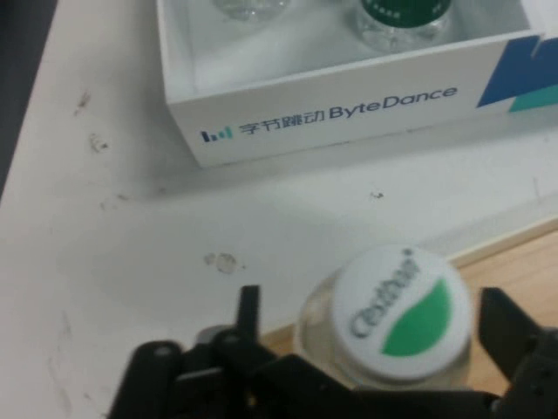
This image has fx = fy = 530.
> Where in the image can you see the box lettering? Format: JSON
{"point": [333, 114]}
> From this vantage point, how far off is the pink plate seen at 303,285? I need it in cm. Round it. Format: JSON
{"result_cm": null}
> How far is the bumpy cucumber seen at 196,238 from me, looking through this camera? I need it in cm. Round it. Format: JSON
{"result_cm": null}
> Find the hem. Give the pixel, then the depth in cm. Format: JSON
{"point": null, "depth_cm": null}
